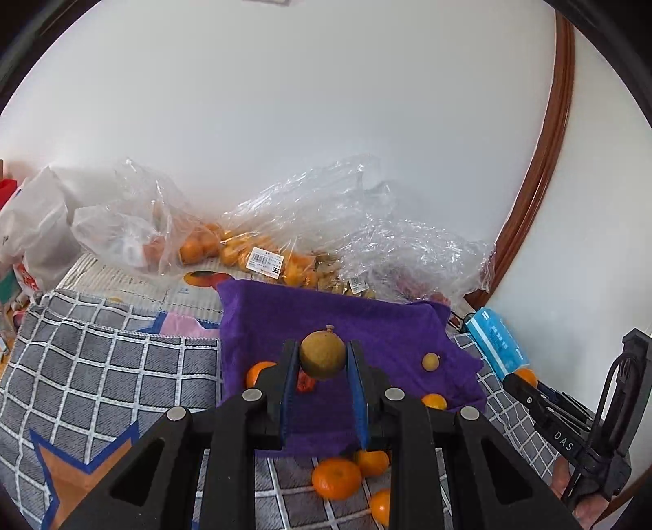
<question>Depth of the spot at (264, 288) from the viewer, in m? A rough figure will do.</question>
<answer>About 0.32 m.</answer>
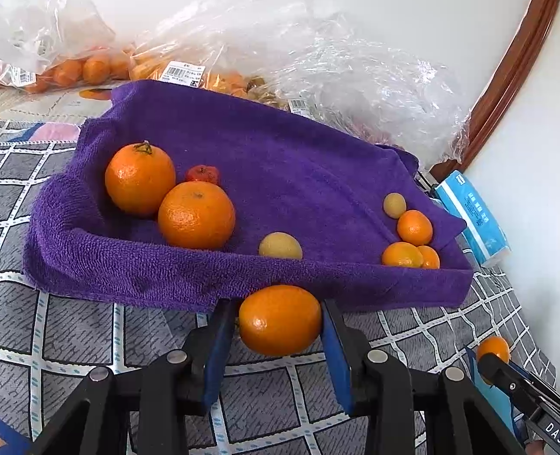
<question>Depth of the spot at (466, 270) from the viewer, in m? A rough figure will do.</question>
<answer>About 0.21 m.</answer>
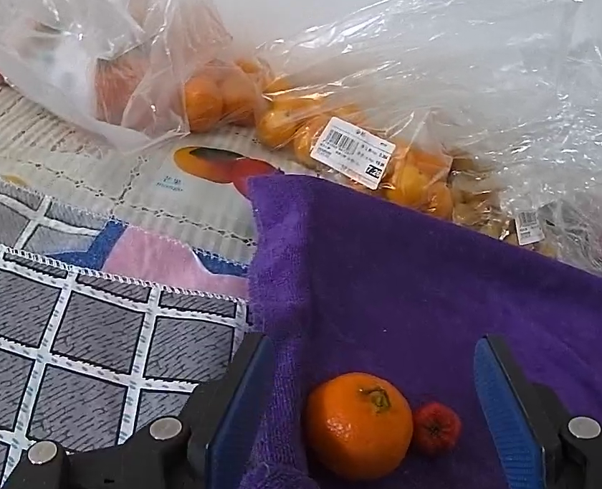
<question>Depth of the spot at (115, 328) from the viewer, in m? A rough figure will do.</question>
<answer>About 0.18 m.</answer>
